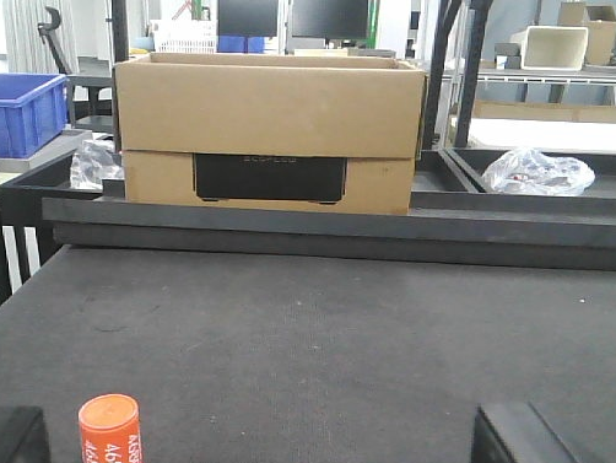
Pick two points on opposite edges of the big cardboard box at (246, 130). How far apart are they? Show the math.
Real span ≈ 45.9 cm
Edge pixels: (120, 126), (418, 137)
Apparent span = √((418 - 120)² + (137 - 126)²) = 298 px
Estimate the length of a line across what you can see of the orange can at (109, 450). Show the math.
Real span ≈ 4.5 cm
Edge pixels: (83, 453), (141, 447)
Apparent span = √((141 - 83)² + (453 - 447)²) = 58 px
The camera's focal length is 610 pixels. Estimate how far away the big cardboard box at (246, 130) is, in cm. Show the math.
Depth = focal length × real span / apparent span = 610 × 45.9 / 298 = 94.0 cm
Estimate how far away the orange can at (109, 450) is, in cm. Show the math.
Depth = focal length × real span / apparent span = 610 × 4.5 / 58 = 47.3 cm
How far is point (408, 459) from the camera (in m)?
0.56
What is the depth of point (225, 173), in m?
0.97
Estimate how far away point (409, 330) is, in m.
0.78
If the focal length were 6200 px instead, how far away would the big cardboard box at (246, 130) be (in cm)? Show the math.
Depth = focal length × real span / apparent span = 6200 × 45.9 / 298 = 955.0 cm
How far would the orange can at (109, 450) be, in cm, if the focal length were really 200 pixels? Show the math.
Depth = focal length × real span / apparent span = 200 × 4.5 / 58 = 15.5 cm
